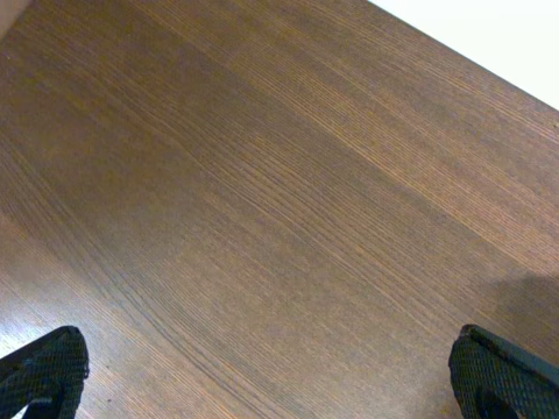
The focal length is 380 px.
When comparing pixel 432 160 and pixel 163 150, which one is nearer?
pixel 432 160

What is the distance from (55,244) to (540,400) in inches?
17.53

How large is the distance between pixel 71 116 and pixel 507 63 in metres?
0.464

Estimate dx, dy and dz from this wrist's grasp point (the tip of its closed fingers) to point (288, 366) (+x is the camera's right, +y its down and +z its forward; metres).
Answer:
(0.010, 0.118, 0.270)

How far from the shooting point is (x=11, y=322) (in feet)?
1.302

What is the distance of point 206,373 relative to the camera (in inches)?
14.61

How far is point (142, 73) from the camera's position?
0.424 m

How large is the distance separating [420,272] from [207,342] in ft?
0.723

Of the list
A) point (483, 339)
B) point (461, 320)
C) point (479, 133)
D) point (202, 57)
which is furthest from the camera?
point (202, 57)

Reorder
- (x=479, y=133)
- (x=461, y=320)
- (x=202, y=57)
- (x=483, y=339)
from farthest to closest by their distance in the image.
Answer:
(x=202, y=57), (x=479, y=133), (x=461, y=320), (x=483, y=339)

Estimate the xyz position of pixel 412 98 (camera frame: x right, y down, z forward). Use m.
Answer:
(0.138, -0.115, 0.392)

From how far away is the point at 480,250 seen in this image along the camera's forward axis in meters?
0.364

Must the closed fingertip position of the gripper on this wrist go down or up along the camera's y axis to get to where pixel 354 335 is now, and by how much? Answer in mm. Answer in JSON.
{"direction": "down", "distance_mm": 88}

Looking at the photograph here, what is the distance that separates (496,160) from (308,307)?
23.8cm

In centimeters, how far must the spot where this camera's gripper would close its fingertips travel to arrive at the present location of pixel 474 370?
4.7

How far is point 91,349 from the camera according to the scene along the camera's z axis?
385 millimetres

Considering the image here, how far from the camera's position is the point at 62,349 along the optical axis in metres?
0.084

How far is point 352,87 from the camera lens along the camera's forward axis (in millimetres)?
399

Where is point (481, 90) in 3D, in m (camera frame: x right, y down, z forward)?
(0.207, -0.122, 0.386)

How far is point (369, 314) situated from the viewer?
0.365 m

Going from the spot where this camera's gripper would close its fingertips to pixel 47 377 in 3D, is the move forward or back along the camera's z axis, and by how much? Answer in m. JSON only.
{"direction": "back", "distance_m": 0.017}

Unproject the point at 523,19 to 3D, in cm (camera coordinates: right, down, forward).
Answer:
(20.5, -16.0, 31.7)

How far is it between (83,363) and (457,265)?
0.349m

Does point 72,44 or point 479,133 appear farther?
point 72,44

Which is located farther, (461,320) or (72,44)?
(72,44)

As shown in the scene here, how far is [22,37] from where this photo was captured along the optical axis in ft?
1.461

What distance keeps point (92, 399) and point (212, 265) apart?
0.182 metres
